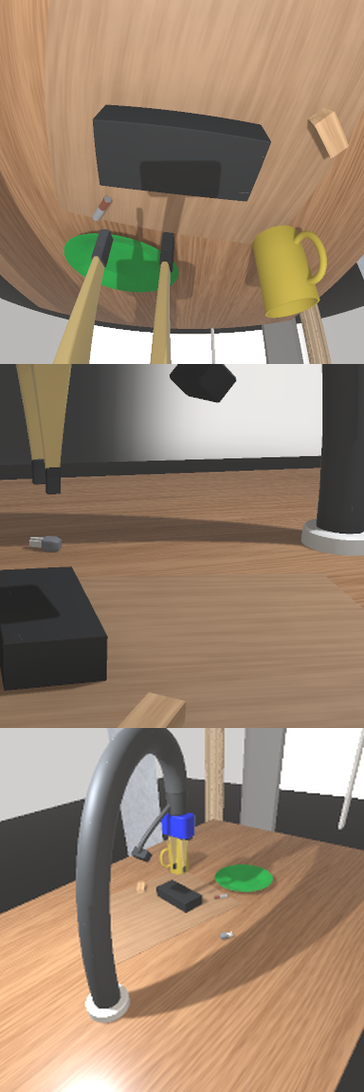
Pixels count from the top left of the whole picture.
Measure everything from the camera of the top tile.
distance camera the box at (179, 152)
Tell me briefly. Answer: It's roughly 18.3 centimetres from the lens.
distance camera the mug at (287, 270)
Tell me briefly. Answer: It's roughly 24.1 centimetres from the lens.
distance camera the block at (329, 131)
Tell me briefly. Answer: It's roughly 18.3 centimetres from the lens.
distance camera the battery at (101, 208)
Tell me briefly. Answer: It's roughly 26.5 centimetres from the lens.
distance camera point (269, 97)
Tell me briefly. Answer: It's roughly 18.2 centimetres from the lens.
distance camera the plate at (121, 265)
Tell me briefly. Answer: It's roughly 37.0 centimetres from the lens.
